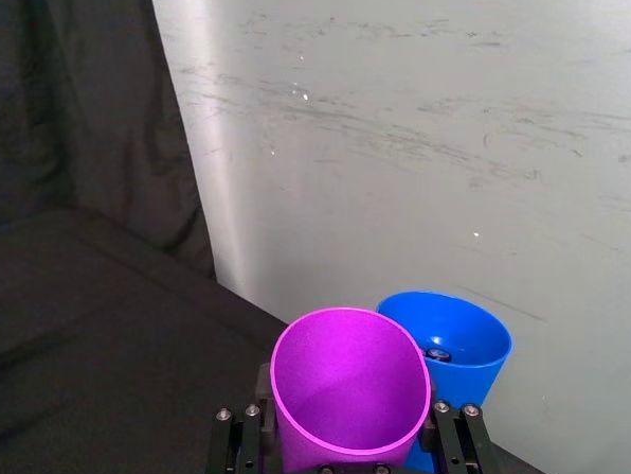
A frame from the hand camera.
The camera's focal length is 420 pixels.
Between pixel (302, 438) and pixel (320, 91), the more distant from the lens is pixel (320, 91).
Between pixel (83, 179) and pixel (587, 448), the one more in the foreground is pixel (587, 448).
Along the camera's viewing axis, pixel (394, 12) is 54 cm out.
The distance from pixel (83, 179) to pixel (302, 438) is 77 cm.
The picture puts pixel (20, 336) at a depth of 44 cm.
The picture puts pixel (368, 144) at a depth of 64 cm.
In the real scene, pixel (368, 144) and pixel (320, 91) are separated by 12 cm, point to point.
